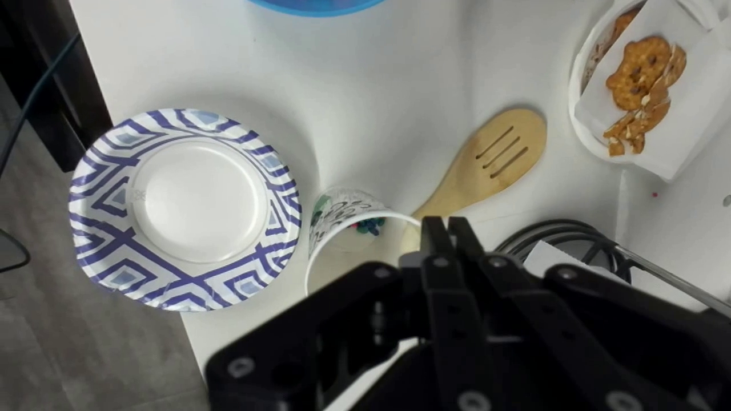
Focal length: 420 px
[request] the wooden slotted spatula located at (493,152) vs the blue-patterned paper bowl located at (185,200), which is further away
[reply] wooden slotted spatula
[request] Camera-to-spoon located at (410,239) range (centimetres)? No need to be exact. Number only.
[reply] 38
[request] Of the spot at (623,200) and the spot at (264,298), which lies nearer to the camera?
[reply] spot at (264,298)
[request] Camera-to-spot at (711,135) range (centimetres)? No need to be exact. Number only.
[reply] 41
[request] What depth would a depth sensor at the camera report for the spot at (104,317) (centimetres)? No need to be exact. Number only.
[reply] 130
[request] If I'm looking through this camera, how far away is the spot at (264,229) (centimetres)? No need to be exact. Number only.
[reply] 33
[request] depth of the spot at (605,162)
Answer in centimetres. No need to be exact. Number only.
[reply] 41
